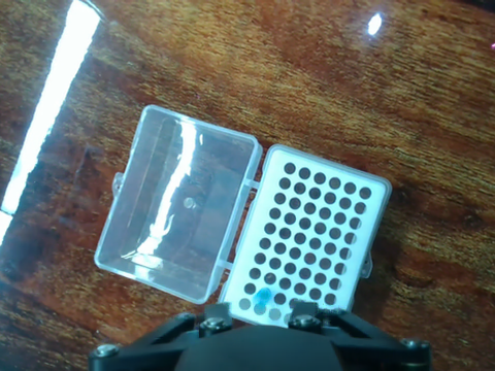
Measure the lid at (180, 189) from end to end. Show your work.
Physical span: about 12.7 cm
Edges: (150, 284), (203, 122)
Span in pixels = sqrt((203 - 150)^2 + (284 - 122)^2) = 170 px
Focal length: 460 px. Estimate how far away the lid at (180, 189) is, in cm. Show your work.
Distance from the camera = focal length * physical span / span in pixels = 460 * 12.7 / 170 = 34.4 cm
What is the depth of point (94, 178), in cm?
36.7
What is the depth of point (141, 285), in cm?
36.6
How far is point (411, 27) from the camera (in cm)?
36.3
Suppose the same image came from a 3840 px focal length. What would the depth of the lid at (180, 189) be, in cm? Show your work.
Distance from the camera = focal length * physical span / span in pixels = 3840 * 12.7 / 170 = 286.9 cm
